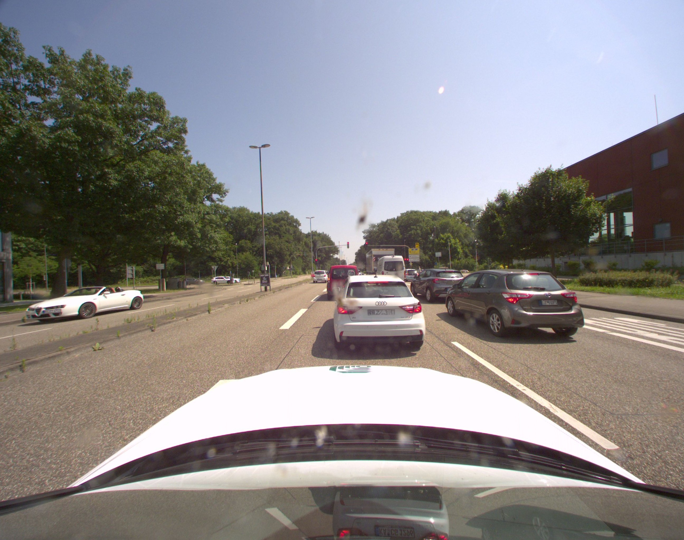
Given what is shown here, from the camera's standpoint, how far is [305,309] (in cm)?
1005

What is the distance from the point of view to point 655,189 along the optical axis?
2117 cm

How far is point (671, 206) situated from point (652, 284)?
15.0 m

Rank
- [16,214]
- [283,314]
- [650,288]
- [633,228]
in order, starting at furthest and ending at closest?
1. [633,228]
2. [16,214]
3. [650,288]
4. [283,314]

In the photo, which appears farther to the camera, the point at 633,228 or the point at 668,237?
the point at 633,228

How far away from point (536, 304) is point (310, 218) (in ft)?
130

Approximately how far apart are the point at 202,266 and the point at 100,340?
74940 millimetres

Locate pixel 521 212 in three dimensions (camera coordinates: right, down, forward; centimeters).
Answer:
(1263, -399, 1854)

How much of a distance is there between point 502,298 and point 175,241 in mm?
31876

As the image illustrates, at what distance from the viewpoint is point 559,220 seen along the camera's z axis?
16.9m

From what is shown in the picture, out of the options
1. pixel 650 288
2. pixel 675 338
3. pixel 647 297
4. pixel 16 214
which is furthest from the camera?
pixel 16 214

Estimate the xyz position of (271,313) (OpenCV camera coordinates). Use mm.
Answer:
(-2743, 1595, 9270)

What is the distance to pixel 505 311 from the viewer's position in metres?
5.45

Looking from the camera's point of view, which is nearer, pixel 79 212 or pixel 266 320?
pixel 266 320

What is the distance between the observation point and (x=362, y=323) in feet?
14.7

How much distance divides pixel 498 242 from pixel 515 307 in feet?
69.6

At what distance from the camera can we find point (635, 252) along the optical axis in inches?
845

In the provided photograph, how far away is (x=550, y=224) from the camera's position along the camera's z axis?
1781 cm

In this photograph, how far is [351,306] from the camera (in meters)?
4.61

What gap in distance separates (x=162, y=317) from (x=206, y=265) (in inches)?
2814

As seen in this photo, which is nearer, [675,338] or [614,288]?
[675,338]

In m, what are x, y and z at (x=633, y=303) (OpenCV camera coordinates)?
(10.42, 1.26, 9.32)

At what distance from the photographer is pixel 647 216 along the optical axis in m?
21.8
